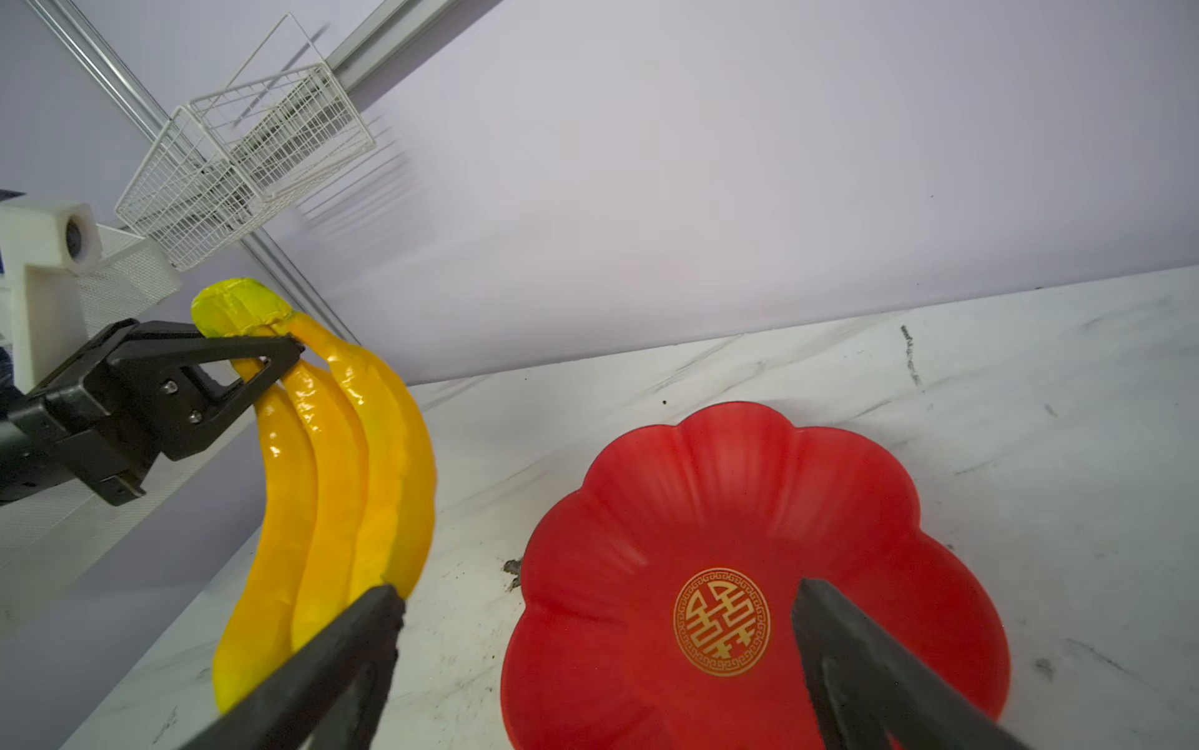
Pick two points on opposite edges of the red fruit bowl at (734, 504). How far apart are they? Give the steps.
Actual size ≈ 24.5 cm
Edge pixels: (522, 576), (972, 576)
Size in the image = 972 - 522 = 450 px
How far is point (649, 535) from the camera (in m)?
0.32
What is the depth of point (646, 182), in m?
0.42
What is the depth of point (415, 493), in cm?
23.8
